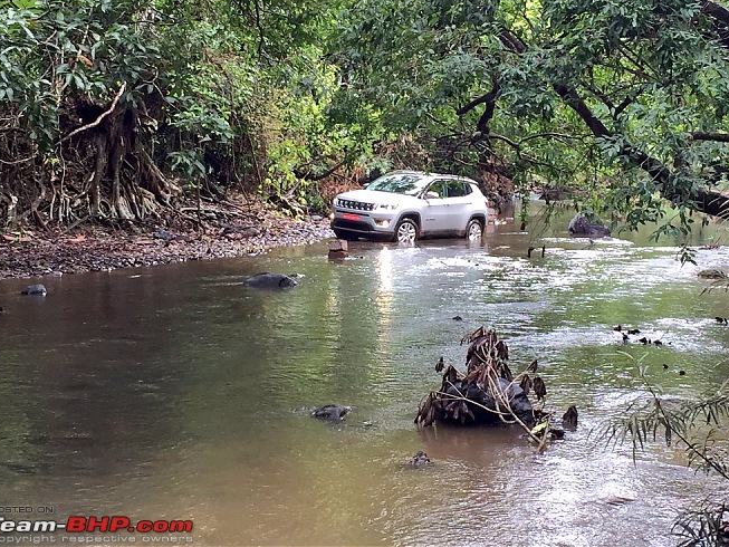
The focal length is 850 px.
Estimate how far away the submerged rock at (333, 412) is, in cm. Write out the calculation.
Edges: (312, 409), (347, 415)
Actual size ~ 28.8 cm
Size in the image = sqrt((347 - 312)**2 + (415 - 409)**2) = 36 px
Distance = focal length * actual size / size in the image = 850 * 28.8 / 36 = 680.0 cm
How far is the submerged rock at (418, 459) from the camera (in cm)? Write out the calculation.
Edges: (405, 461), (432, 461)
Actual size ~ 18.6 cm
Size in the image = 432 - 405 = 27 px
Distance = focal length * actual size / size in the image = 850 * 18.6 / 27 = 585.6 cm
